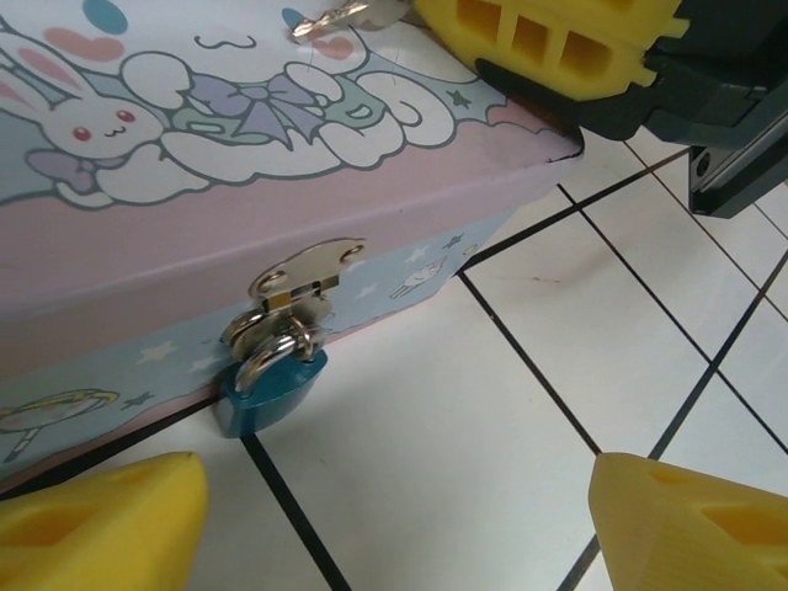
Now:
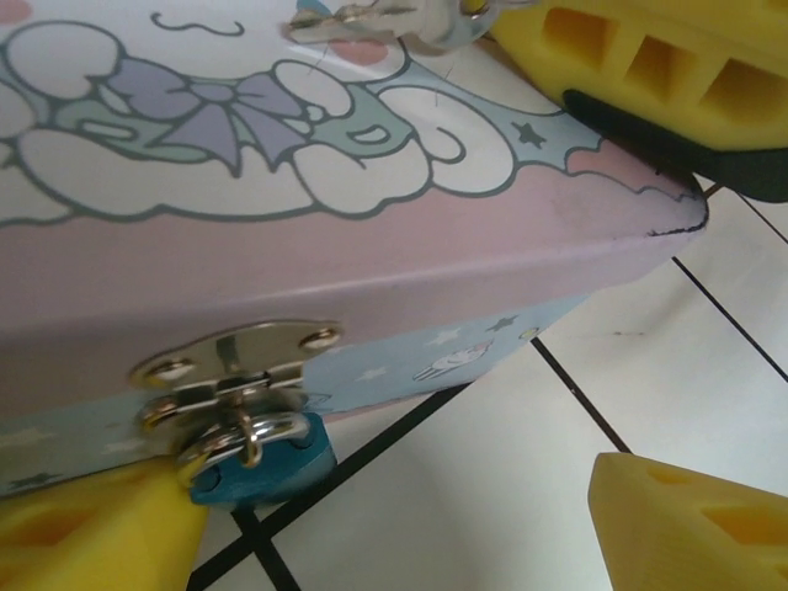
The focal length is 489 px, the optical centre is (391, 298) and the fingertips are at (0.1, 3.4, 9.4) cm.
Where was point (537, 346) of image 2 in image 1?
[464, 280]
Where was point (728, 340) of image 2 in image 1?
[631, 292]
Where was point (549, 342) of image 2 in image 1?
[474, 278]
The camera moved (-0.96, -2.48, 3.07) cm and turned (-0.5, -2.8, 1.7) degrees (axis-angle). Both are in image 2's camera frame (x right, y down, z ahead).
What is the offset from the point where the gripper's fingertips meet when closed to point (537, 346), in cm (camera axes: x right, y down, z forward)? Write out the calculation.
Match in image 1: (464, 280)
Lens distortion: small
With the camera's turn undone = (464, 280) rotated by (0.5, 2.8, -1.7) degrees = (488, 273)
Parallax in y = 273 − 346 = -73 px
Pixels from centre = 273 − 298 = -25 px
Depth = (focal length × move down − pixels from centre × move ahead) / parallax = (489 × (-2.48) − (-25) × 3.07) / (-73) = (-1212.72 − (-76.75)) / (-73) = -1135.97 / (-73) = 15.6 cm
Right of the camera = (x − centre x) × depth / focal length = (537 − 391) × 15.6 / 489 = 4.7 cm
Down from the camera = (y − centre y) × depth / focal length = (346 − 298) × 15.6 / 489 = 1.5 cm
From the fingertips = (right, down, depth) − fingertips = (4.7, 1.5, 15.6) − (0.1, 3.4, 9.4) = (4.6, -1.9, 6.2) cm
Between the fingers? no
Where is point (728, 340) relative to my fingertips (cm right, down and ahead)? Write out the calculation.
Match in image 1: (631, 292)
Lens distortion: small
With the camera's turn undone = (631, 292) rotated by (0.5, 2.8, -1.7) degrees = (661, 280)
Parallax in x = 661 − 728 = -67 px
Pixels from centre = 661 − 391 = 270 px
Depth = (focal length × move right − pixels from centre × move ahead) / parallax = (489 × (-0.96) − 270 × 3.07) / (-67) = (-469.44 − 828.9) / (-67) = -1298.34 / (-67) = 19.4 cm
Right of the camera = (x − centre x) × depth / focal length = (728 − 391) × 19.4 / 489 = 13.4 cm
Down from the camera = (y − centre y) × depth / focal length = (340 − 298) × 19.4 / 489 = 1.7 cm
From the fingertips = (right, down, depth) − fingertips = (13.4, 1.7, 19.4) − (0.1, 3.4, 9.4) = (13.3, -1.7, 10.0) cm
Between the fingers? no
